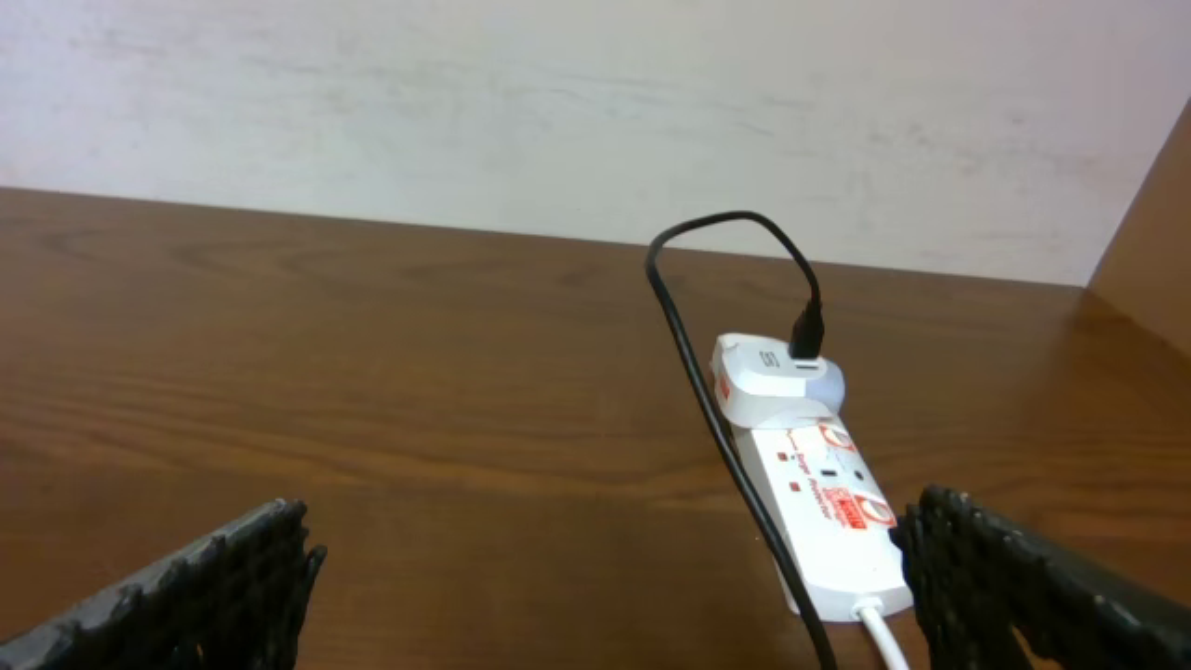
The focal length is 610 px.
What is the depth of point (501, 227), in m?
0.609
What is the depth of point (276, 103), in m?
0.542
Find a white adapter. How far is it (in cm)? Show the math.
Position in the image: (778, 393)
Edge pixels: (759, 337), (874, 624)
Size in the image = sqrt((874 - 759)^2 + (624 - 337)^2) = 309 px
Real size ≈ 16.3 cm
Depth = focal length * real size / size in the image = 610 * 16.3 / 309 = 32.2 cm
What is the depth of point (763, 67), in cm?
53.9
